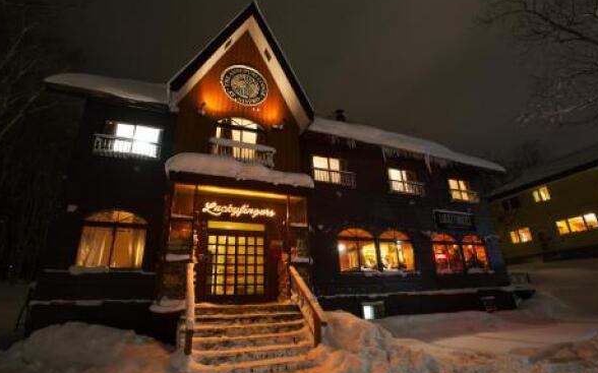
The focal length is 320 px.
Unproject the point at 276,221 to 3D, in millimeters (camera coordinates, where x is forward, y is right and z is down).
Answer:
(12636, -913, 1373)

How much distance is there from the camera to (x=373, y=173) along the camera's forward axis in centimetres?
1568

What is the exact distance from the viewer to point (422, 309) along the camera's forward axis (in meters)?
13.9

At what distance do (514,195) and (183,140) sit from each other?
29881mm

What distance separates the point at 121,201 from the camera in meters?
10.6

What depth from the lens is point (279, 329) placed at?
844 centimetres

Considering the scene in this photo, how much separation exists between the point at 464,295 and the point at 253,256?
10.3 metres

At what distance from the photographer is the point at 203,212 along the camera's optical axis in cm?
1104

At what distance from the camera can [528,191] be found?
2828 centimetres

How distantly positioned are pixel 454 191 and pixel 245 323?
552 inches

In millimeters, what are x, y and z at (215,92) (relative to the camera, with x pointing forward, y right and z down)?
(13116, -3444, -3833)

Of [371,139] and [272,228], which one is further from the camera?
[371,139]

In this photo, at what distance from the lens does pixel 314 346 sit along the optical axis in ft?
25.5

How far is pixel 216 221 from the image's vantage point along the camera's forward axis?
1184cm

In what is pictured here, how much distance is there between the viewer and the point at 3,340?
32.9 ft

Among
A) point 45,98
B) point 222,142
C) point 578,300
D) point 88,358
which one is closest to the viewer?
point 88,358

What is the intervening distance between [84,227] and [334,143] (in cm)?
1043

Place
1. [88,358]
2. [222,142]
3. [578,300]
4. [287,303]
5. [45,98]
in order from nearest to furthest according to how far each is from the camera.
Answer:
[88,358] < [287,303] < [222,142] < [578,300] < [45,98]

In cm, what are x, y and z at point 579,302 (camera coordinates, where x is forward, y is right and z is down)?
(1497, 1323, 548)

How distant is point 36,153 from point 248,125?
66.0 feet

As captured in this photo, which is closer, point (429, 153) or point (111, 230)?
point (111, 230)

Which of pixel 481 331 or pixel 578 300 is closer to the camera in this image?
pixel 481 331

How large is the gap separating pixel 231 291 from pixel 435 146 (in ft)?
45.5
